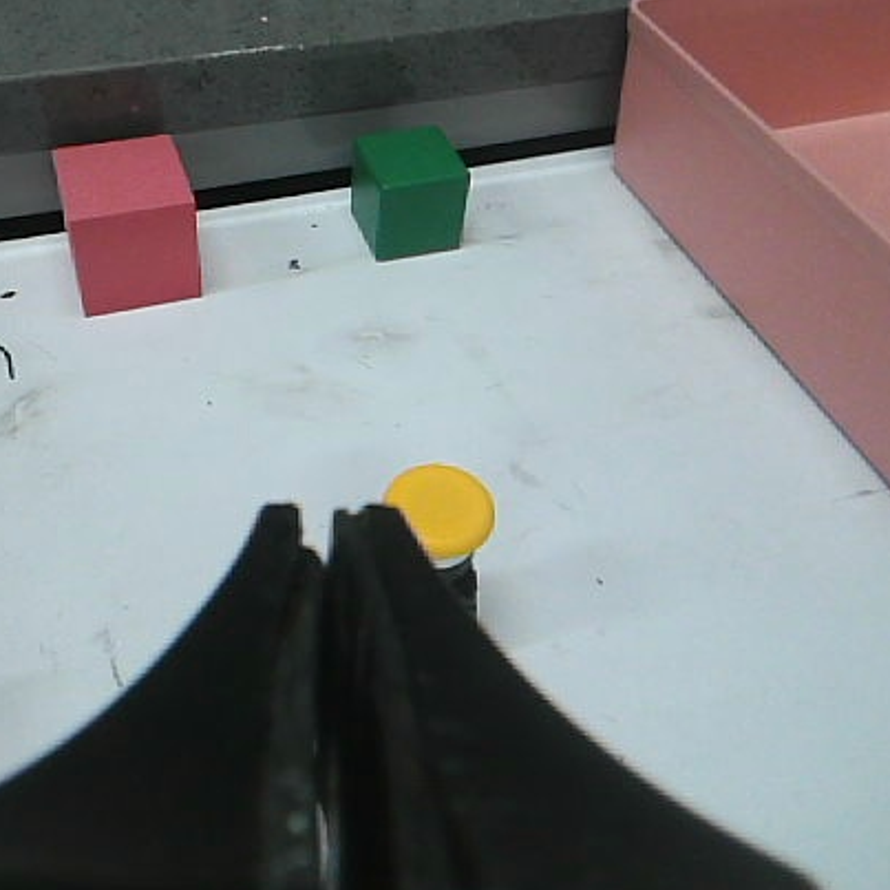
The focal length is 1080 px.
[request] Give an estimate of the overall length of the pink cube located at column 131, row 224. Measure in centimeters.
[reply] 8.5 cm
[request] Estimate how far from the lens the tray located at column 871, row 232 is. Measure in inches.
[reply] 17.4 in
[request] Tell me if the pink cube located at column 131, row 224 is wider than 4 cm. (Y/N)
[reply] Y
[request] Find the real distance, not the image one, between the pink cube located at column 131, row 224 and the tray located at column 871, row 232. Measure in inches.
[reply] 12.6 in
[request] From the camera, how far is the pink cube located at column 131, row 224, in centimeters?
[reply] 50.8 cm
